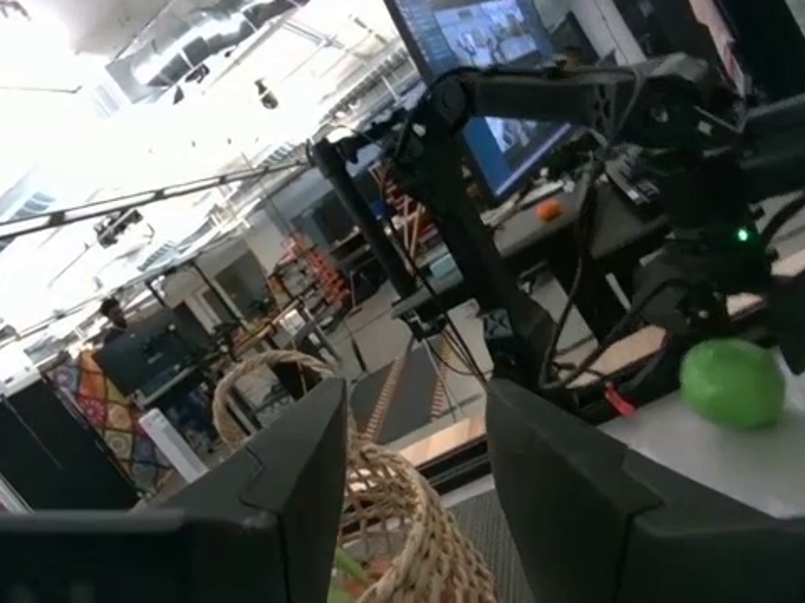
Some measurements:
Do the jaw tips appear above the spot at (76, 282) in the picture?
no

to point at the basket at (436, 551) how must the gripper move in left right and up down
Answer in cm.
right 3.0 and down 19.6

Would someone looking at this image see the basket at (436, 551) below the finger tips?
yes

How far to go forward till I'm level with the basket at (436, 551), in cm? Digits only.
16.0

